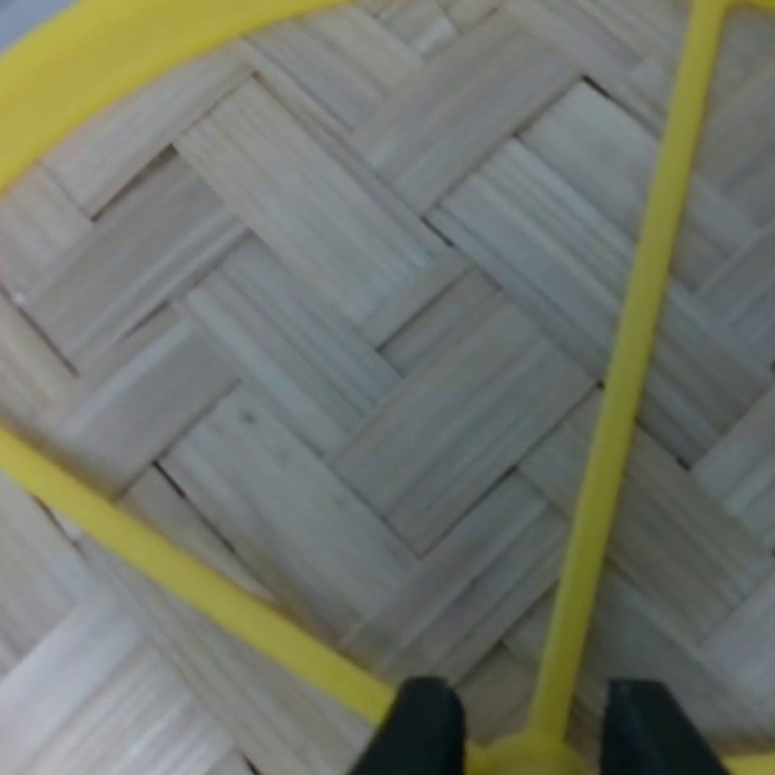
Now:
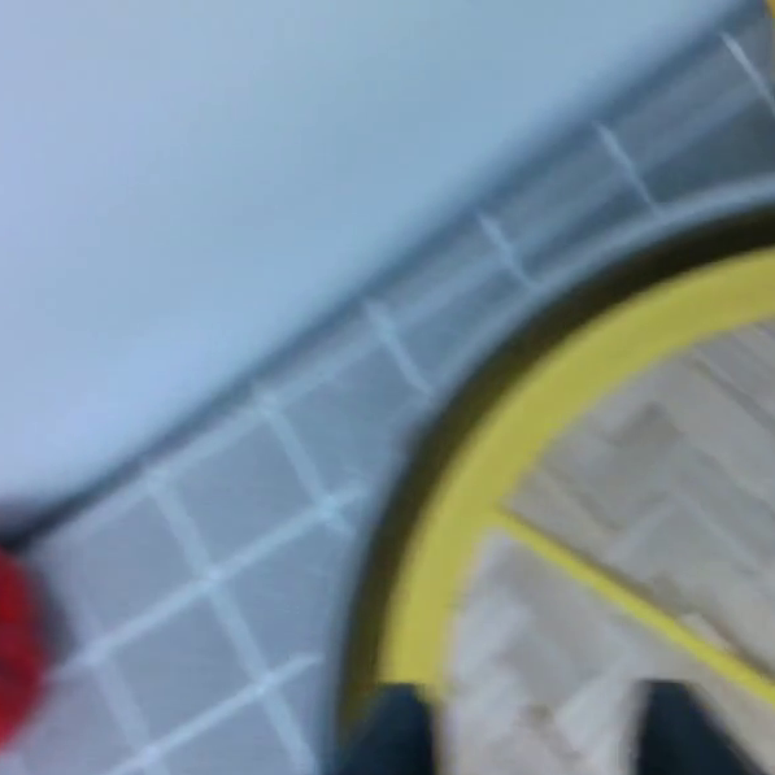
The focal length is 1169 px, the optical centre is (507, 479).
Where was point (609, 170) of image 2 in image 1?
out of view
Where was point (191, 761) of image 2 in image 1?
out of view
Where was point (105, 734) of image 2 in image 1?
out of view
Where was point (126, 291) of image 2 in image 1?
out of view
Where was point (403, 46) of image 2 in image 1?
out of view
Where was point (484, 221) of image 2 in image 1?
out of view
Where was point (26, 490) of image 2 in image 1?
out of view
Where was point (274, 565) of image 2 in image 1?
out of view
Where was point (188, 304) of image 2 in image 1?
out of view
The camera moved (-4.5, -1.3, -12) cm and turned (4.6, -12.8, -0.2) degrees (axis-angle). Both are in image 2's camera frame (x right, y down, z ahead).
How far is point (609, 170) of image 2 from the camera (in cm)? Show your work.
In image 1: out of view, so can't triangulate
Estimated depth ≈ 38.9 cm
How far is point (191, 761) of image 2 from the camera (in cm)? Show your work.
In image 1: out of view, so can't triangulate
Estimated depth ≈ 39.2 cm
